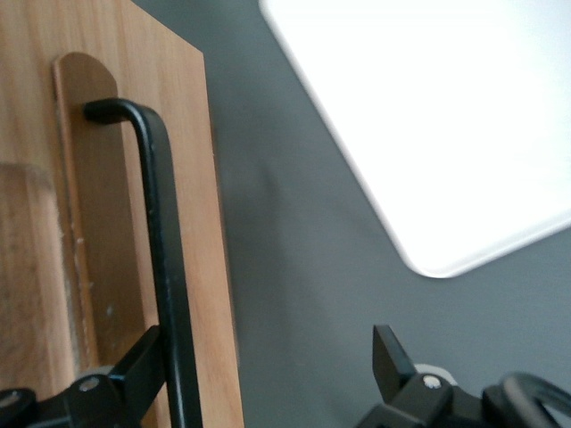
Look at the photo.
<question>Out of the spot at pixel 531,241 and the handle at 165,250, which one is the farther away?
(A) the handle at 165,250 (B) the spot at pixel 531,241</question>
<answer>B</answer>
<question>Which one's further back, the spot at pixel 175,320 or the spot at pixel 213,62?
(A) the spot at pixel 175,320 (B) the spot at pixel 213,62</question>
<answer>B</answer>
<question>I'd like the distance from the camera to the spot at pixel 358,352.
(A) 82.8 centimetres (B) 39.7 centimetres (C) 19.0 centimetres (D) 172.8 centimetres</question>
<answer>B</answer>
<question>please estimate depth for the spot at pixel 359,178
(A) 54.3 centimetres (B) 77.6 centimetres (C) 26.5 centimetres (D) 37.9 centimetres</question>
<answer>D</answer>
